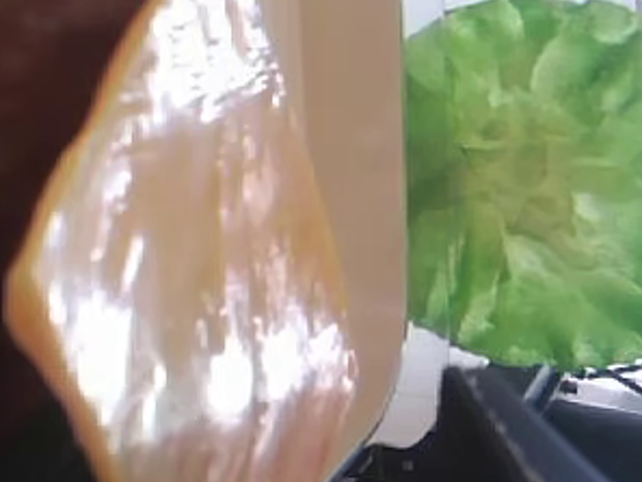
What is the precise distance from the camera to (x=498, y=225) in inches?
13.04

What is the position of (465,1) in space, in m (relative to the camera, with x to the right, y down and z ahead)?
(0.054, -0.089, 0.392)

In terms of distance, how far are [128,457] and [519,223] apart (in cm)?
25.3

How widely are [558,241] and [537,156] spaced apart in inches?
1.10

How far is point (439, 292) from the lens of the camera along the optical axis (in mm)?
346

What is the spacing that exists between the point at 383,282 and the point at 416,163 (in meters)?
0.05

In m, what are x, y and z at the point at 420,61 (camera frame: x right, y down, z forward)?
(0.030, -0.053, 0.313)

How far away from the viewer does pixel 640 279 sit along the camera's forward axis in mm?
322

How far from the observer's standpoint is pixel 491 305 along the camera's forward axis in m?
0.34

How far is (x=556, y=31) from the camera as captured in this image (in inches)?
11.94

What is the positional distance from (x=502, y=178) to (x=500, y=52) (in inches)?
1.52

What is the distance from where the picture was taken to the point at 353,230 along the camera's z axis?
0.933ft

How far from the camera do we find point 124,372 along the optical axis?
87 millimetres

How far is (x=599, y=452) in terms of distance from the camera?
1.666 feet

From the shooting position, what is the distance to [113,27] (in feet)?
0.43

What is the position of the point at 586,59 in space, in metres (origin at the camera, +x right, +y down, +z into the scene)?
(0.076, -0.052, 0.302)
